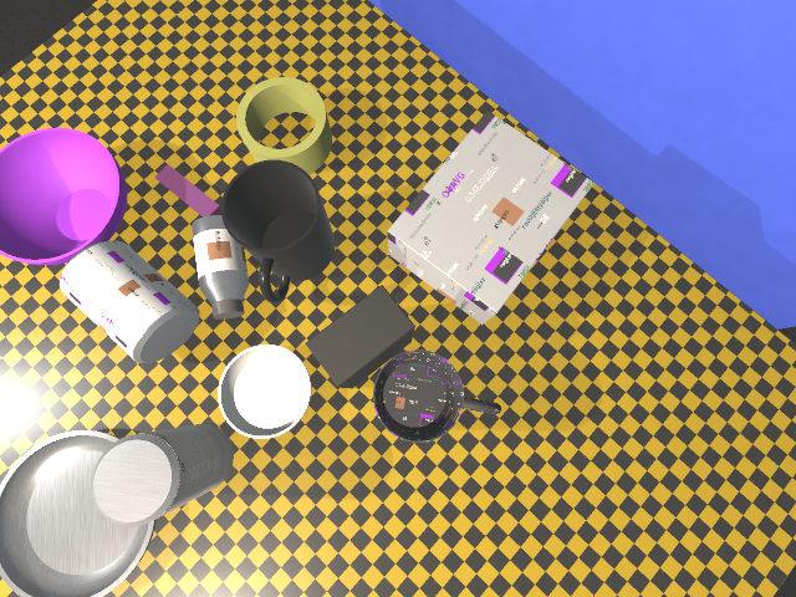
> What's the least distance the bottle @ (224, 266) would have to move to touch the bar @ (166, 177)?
about 12 millimeters
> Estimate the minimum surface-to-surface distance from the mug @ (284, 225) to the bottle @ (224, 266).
about 12 millimeters
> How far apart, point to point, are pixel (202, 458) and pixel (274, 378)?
about 106 millimeters
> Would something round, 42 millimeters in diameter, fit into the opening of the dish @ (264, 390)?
yes
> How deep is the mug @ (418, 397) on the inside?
about 93 millimeters
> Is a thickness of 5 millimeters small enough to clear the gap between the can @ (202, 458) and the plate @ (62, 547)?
yes
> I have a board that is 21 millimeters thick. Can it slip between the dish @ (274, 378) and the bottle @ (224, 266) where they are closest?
yes
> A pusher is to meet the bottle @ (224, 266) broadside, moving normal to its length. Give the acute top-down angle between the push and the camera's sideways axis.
about 12 degrees
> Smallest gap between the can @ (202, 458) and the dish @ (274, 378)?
about 15 millimeters
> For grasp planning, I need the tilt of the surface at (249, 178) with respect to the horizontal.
about 89 degrees
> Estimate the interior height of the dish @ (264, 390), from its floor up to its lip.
about 21 millimeters
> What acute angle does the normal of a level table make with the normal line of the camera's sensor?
about 12 degrees
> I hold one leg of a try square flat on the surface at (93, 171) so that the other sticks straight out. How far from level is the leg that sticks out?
about 48 degrees
